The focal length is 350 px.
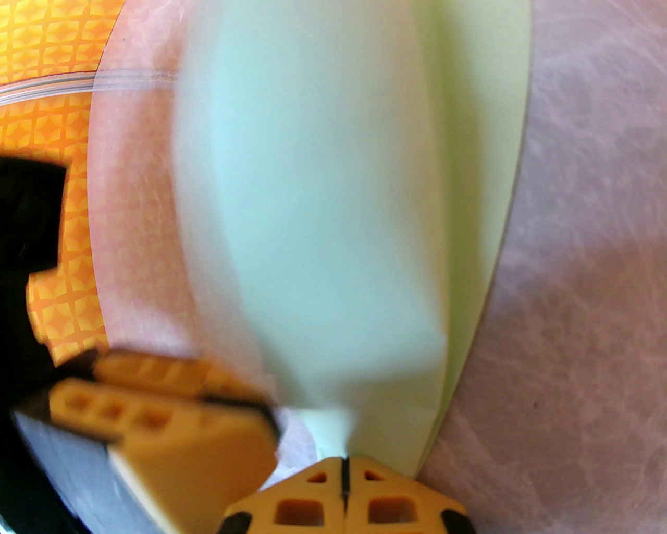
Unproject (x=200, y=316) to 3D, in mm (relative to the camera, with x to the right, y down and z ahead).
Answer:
(-61, 13, 147)

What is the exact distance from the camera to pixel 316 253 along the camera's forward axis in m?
0.084

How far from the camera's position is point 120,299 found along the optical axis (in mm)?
303

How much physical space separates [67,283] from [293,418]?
2.027 feet

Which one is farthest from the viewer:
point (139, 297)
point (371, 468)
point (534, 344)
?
point (139, 297)

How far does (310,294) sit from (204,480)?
0.172 ft

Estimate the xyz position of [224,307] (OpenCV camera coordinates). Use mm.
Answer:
(-43, 8, 127)

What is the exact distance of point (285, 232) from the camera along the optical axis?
9.1 cm

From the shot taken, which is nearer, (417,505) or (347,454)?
(417,505)

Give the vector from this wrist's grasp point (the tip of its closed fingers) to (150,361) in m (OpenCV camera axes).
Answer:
(-0.066, -0.023, 0.014)

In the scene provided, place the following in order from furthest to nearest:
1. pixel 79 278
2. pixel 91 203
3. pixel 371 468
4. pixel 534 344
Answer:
pixel 79 278 → pixel 91 203 → pixel 371 468 → pixel 534 344

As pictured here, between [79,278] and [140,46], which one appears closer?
[140,46]

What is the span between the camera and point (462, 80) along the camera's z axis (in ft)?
0.166

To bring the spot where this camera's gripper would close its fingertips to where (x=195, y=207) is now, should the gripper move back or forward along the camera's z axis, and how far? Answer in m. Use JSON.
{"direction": "forward", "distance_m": 0.041}

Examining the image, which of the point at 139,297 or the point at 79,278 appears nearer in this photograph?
the point at 139,297

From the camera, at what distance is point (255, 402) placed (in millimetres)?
92

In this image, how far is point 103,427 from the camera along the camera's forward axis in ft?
0.198

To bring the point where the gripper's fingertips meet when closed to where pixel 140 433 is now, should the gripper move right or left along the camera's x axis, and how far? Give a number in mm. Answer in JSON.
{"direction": "left", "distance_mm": 46}

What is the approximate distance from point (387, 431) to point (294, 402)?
0.037m

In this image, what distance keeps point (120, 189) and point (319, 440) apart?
0.856ft

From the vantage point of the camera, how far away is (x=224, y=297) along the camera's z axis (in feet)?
0.411

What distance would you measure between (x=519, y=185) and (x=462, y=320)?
2.7 cm

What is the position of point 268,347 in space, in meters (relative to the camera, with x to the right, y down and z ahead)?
(-0.023, 0.019, 0.110)

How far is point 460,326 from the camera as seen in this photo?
6.2 cm

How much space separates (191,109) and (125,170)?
14.3cm

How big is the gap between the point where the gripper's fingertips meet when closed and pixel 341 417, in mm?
14

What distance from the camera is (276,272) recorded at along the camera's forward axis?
3.85 inches
